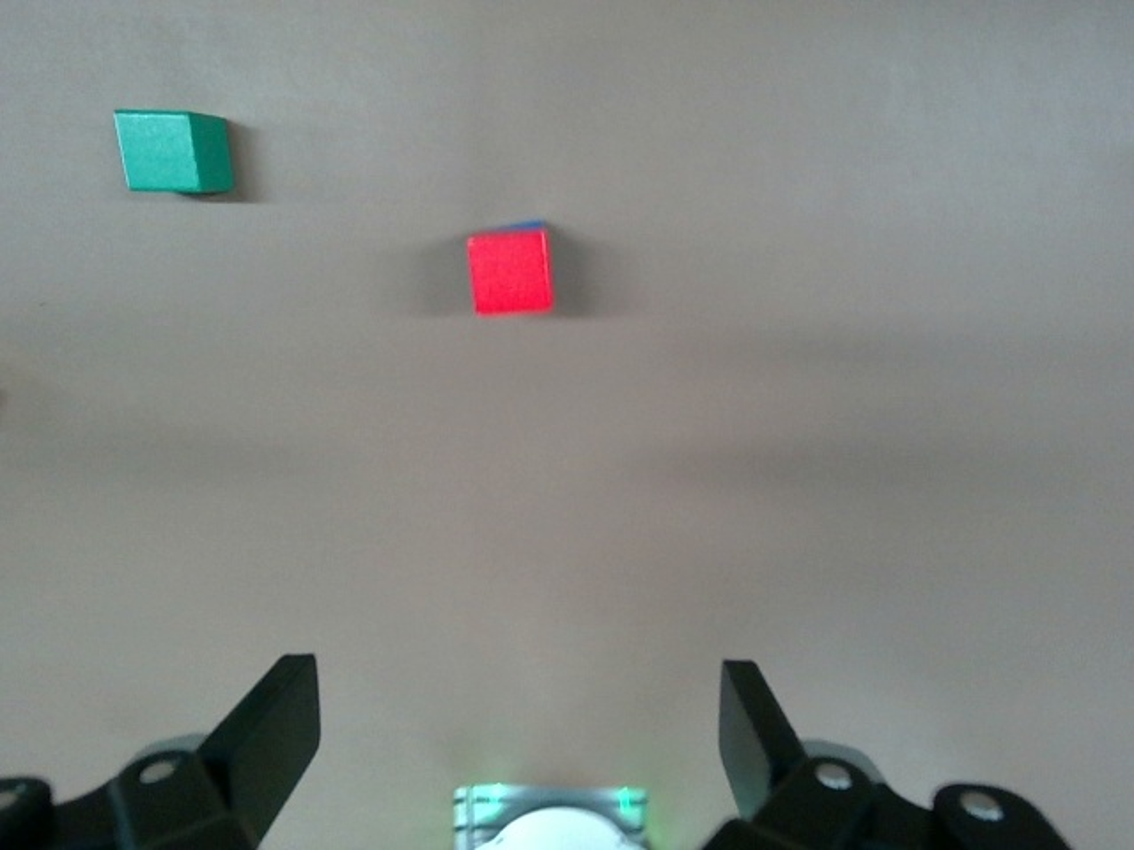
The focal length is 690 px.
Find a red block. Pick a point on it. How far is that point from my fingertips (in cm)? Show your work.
Where the fingertips would meet: pixel (526, 677), depth ≈ 16.4 cm
Red block: pixel (509, 261), depth ≈ 43.0 cm
Forward = object depth - fingertip depth = 43.0 - 16.4 = 26.6 cm
Right of the fingertips ≈ -2.8 cm
Down from the fingertips ≈ -16.4 cm
Straight-line distance = √(forward² + right² + down²) = √(26.6² + (-2.8)² + (-16.4)²) = 31.4 cm
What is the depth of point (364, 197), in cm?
50.4
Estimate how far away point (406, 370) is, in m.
0.547
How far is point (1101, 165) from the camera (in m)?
0.504
